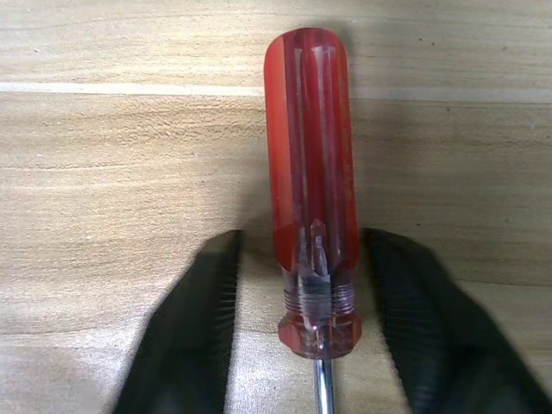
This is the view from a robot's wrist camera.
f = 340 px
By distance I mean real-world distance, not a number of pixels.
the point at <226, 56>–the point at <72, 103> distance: 5.1 centimeters
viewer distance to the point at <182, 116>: 10.5 centimeters
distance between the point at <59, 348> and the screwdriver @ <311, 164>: 10.0 centimeters
